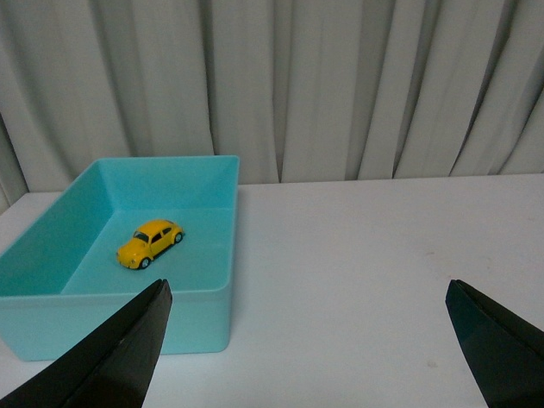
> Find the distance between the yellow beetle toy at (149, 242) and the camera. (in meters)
The camera is 0.453 meters from the yellow beetle toy at (149, 242).
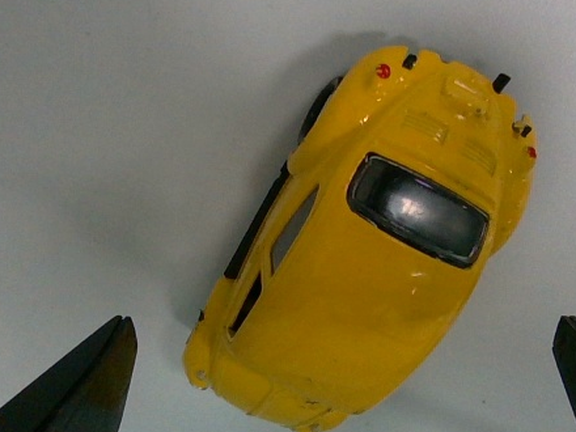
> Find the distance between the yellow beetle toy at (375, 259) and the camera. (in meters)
The camera is 0.093 meters from the yellow beetle toy at (375, 259).
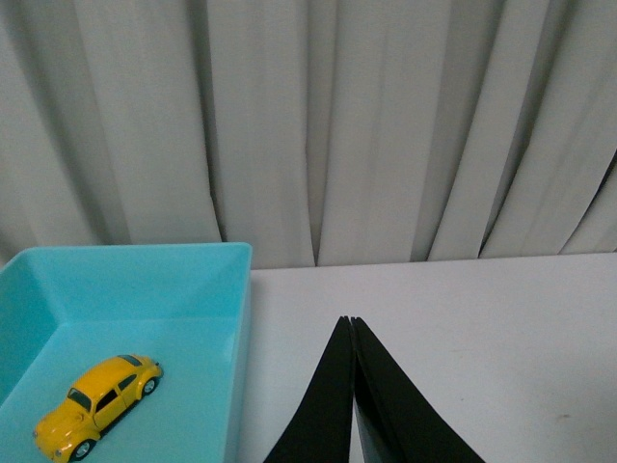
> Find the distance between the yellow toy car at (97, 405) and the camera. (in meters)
The camera is 0.316 meters from the yellow toy car at (97, 405).
